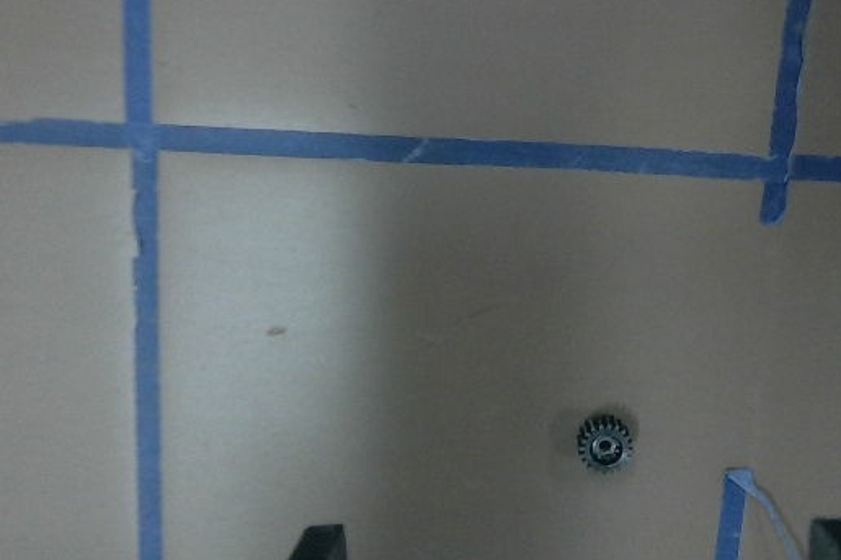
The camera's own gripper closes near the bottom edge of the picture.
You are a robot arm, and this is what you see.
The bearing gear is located 153 millimeters from the end effector's fingertips.
